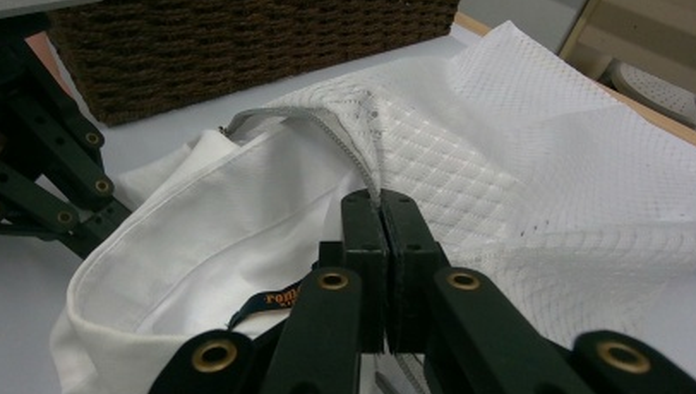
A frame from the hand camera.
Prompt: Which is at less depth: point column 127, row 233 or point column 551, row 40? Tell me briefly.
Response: Point column 127, row 233 is closer to the camera.

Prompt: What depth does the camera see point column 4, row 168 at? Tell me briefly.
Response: The depth is 0.133 m.

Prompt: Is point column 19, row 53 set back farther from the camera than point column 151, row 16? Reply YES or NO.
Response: NO

